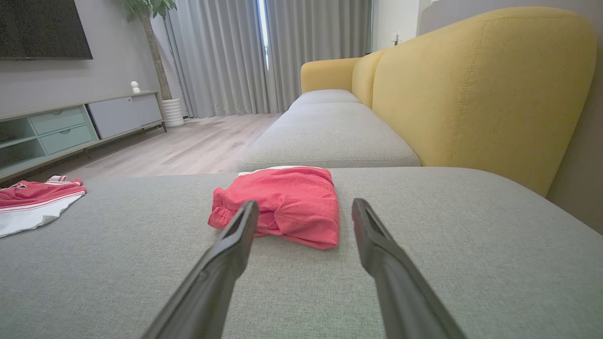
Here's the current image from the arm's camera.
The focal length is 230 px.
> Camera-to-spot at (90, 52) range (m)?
2.155 meters.
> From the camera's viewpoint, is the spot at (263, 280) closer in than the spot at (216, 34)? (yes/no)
Yes.
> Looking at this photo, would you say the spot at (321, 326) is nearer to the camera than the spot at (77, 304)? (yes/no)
Yes.
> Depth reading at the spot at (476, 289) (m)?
0.211 meters.
